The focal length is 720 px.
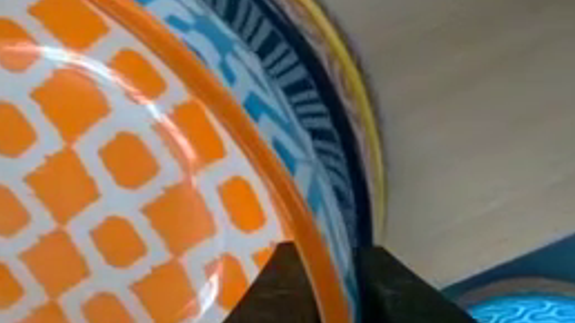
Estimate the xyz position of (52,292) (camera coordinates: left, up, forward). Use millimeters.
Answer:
(50, -28, 152)

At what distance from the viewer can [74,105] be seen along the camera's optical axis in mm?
141

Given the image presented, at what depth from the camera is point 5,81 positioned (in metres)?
0.138

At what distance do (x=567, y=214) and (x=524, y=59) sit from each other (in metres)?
0.040

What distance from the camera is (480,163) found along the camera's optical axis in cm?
18.3

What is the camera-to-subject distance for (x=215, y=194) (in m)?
0.140

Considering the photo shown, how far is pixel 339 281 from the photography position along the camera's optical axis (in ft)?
0.270

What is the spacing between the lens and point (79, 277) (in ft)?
0.496

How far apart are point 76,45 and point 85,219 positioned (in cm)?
3.7

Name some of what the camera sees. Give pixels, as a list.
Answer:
- blue patterned bowl [293,83]

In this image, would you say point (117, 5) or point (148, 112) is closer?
point (117, 5)

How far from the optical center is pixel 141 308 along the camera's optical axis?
151mm

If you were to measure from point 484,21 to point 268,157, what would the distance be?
114mm

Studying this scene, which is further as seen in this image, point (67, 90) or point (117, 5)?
point (67, 90)

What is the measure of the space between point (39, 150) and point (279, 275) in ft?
0.243

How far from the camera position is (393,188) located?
0.627 ft

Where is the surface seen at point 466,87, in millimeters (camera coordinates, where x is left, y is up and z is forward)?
(-44, 18, 181)

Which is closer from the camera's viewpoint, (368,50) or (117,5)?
(117,5)
